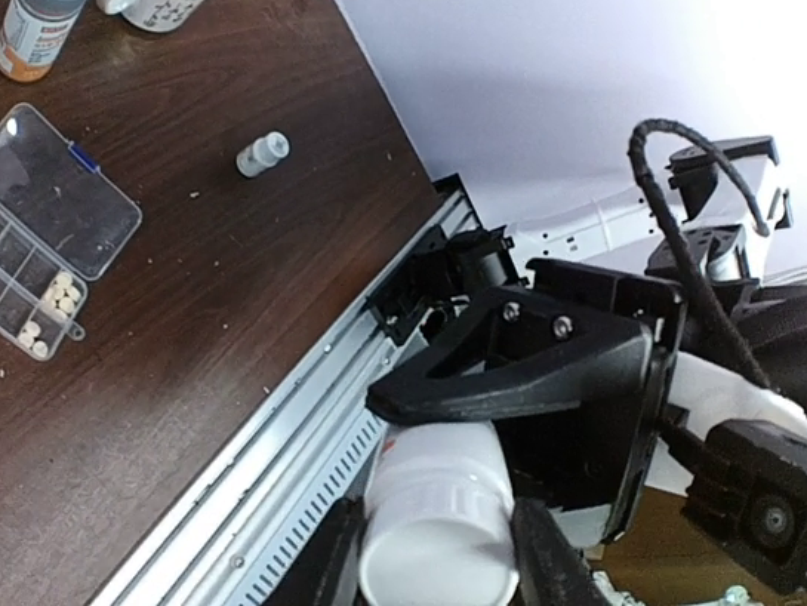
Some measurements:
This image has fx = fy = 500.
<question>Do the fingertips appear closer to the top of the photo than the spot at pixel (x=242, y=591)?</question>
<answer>Yes.</answer>
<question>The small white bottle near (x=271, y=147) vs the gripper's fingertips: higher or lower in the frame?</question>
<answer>Higher.</answer>
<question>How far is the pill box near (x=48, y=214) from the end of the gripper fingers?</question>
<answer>33.7 centimeters.</answer>
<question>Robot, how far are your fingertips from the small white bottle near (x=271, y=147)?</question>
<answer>39.7 centimeters.</answer>
